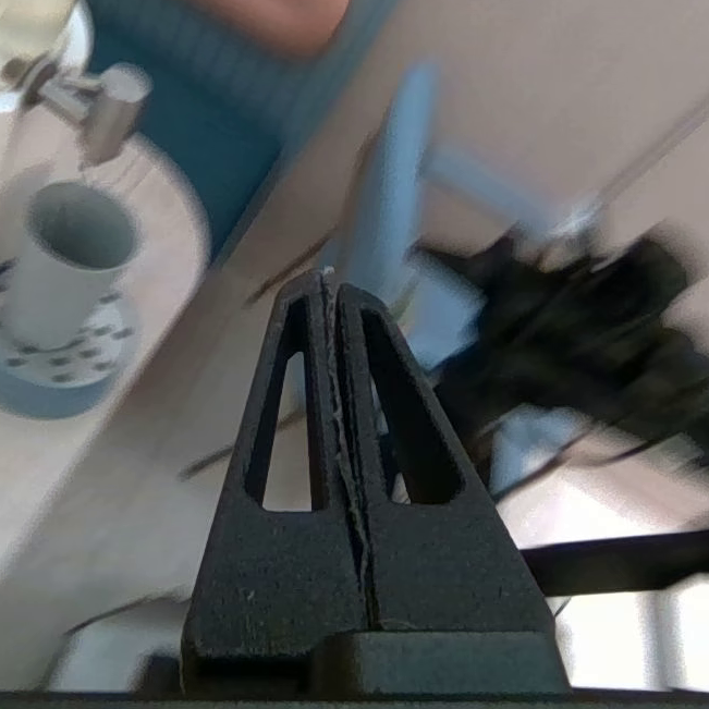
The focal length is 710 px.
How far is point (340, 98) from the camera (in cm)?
135.6
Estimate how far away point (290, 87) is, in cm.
136.1
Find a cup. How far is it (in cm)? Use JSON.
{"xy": [57, 302], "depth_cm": 47.3}
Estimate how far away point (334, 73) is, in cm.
131.4
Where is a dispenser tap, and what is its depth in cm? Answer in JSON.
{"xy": [96, 100], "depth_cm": 40.7}
